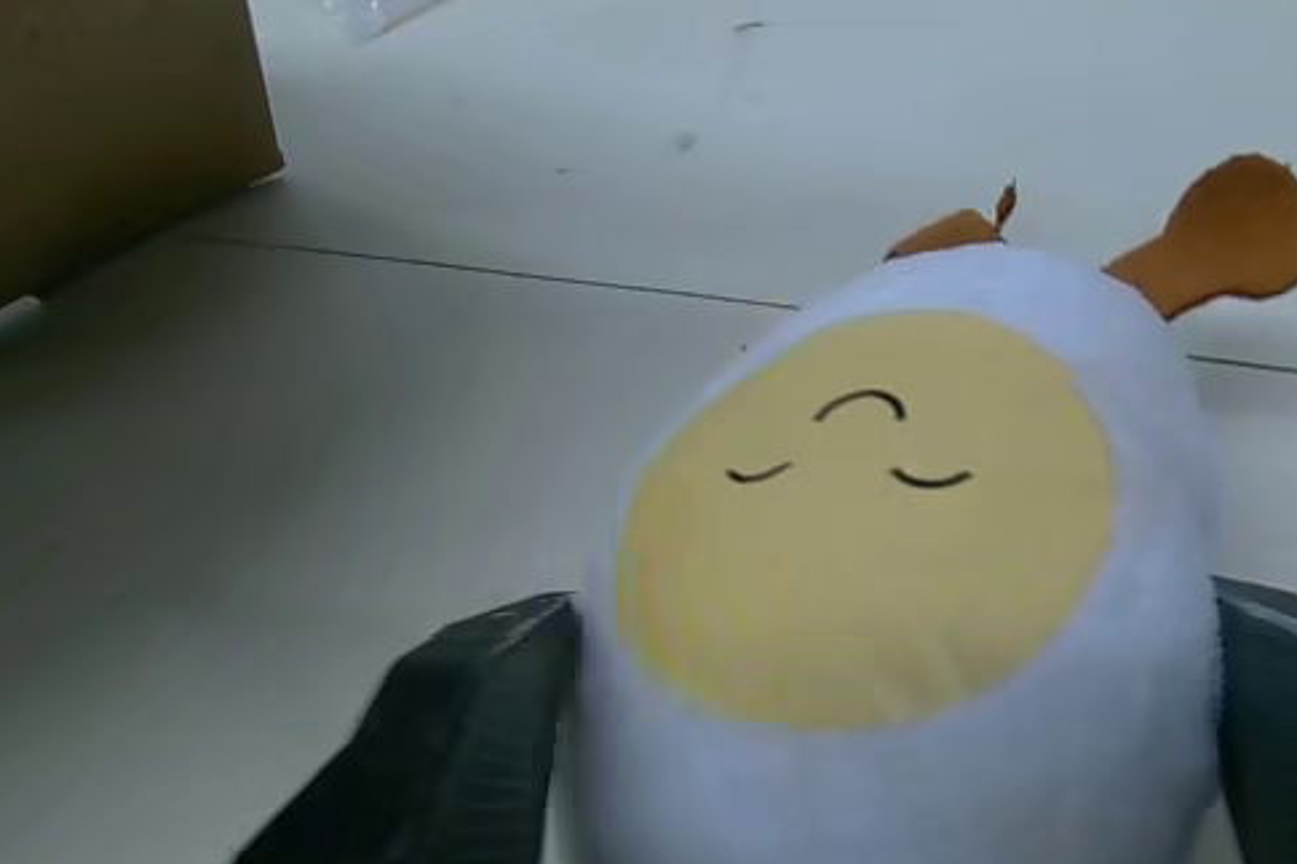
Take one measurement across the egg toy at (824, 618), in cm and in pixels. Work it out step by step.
True span ~ 5.8 cm
Endpoints: (591, 573), (1215, 695)
Span in the image = sqrt((1215 - 591)**2 + (695 - 573)**2) = 636 px
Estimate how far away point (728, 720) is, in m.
0.08
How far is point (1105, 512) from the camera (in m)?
0.09
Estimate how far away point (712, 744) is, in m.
0.08
